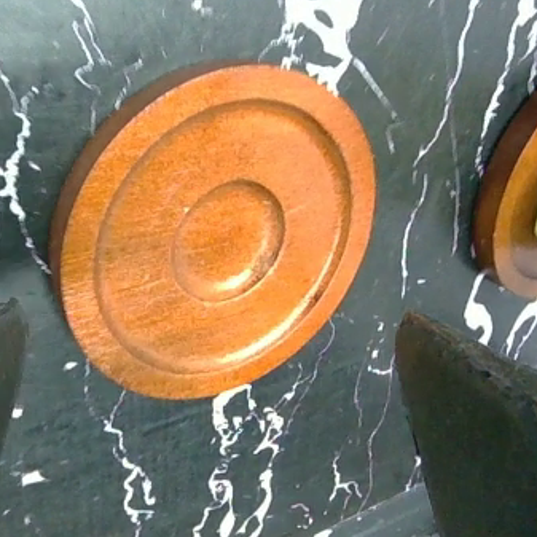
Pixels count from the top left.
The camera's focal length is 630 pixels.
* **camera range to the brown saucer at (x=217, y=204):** 7.4 in
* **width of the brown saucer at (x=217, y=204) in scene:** 4.1 in
